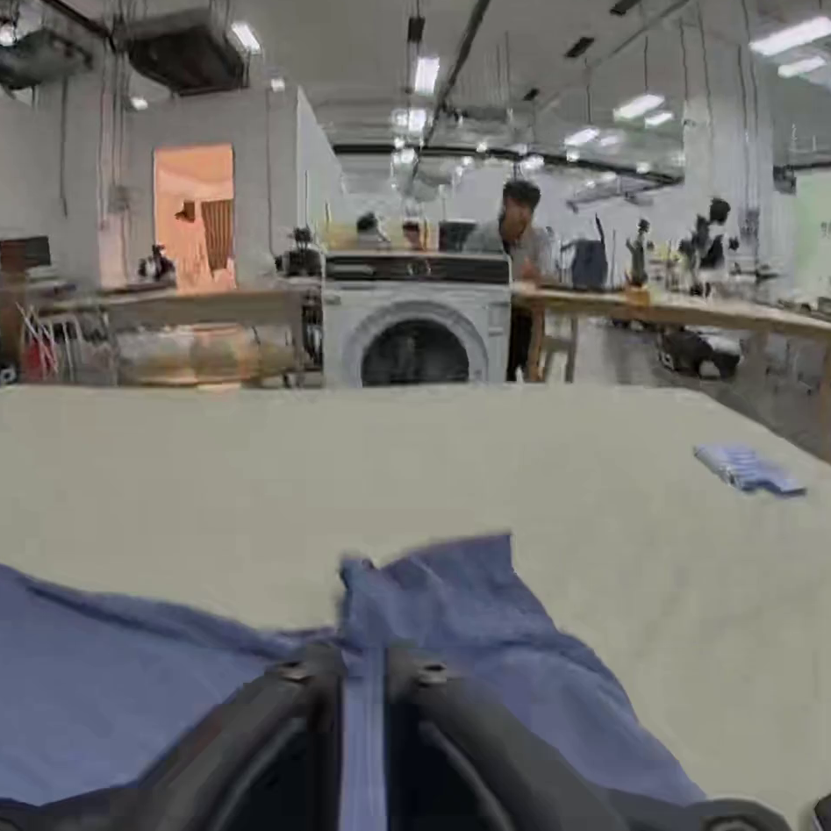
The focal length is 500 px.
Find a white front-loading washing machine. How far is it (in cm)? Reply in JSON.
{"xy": [405, 318], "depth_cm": 150.3}
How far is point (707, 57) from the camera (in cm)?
420.9
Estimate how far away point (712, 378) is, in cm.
354.7
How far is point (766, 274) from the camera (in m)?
3.204
